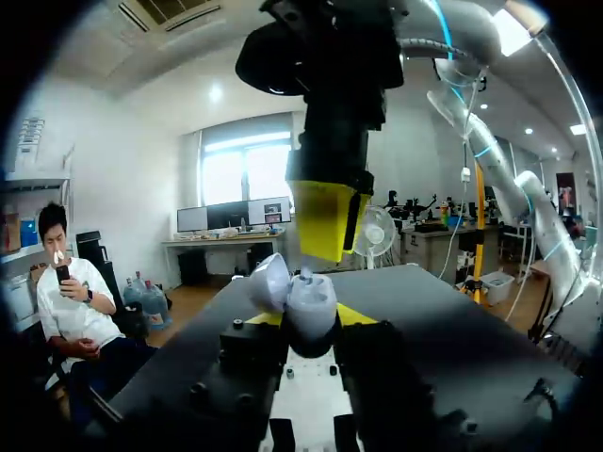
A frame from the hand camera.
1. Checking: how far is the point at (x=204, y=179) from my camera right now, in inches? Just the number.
115.2
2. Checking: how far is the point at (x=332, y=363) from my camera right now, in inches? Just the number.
9.7
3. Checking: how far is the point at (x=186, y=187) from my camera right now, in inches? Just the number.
110.2
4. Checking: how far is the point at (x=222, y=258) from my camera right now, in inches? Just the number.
114.3
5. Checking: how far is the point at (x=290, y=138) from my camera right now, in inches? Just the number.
108.9
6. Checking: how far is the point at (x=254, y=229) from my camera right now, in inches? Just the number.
99.8
